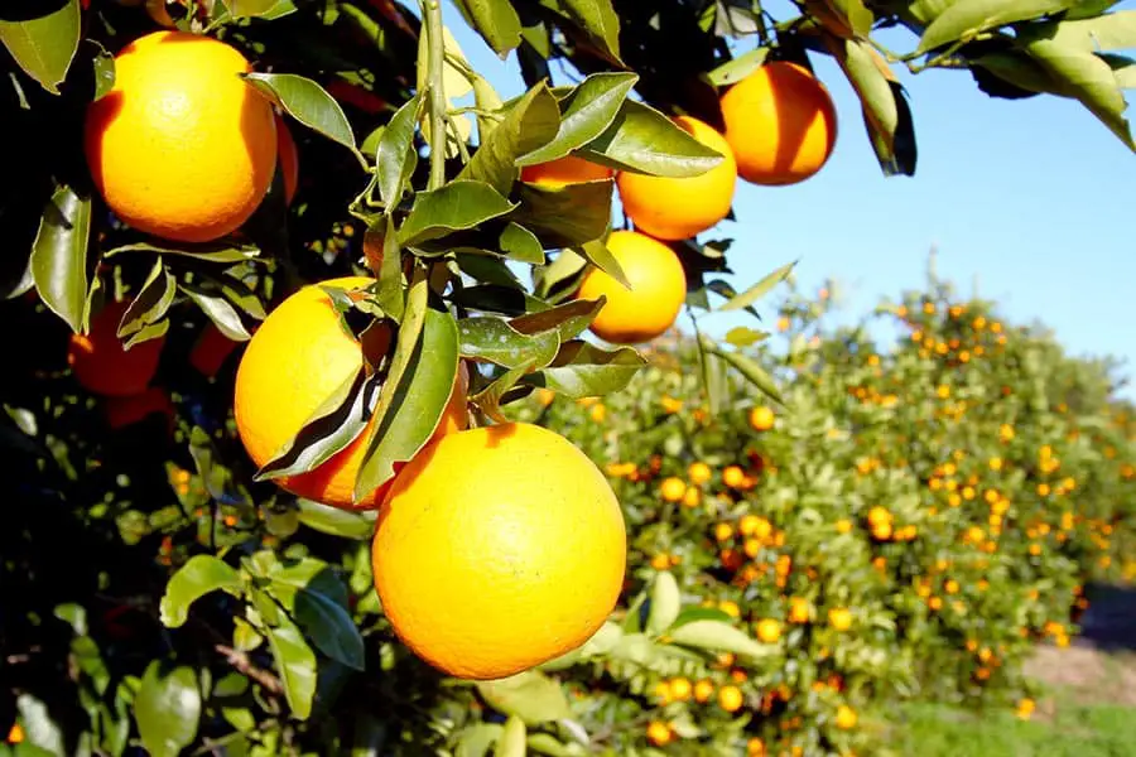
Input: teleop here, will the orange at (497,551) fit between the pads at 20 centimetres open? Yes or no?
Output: Yes.
